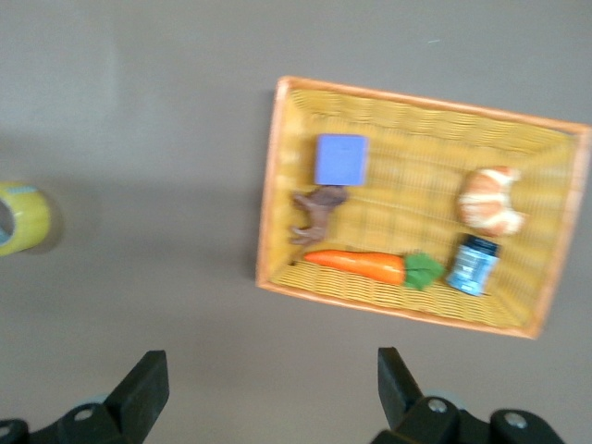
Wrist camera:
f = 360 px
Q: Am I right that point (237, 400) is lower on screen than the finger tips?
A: yes
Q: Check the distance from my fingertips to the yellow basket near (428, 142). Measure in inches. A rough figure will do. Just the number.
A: 17
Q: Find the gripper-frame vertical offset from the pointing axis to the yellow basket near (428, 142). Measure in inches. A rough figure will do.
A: up by 5
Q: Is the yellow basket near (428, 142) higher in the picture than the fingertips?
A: yes
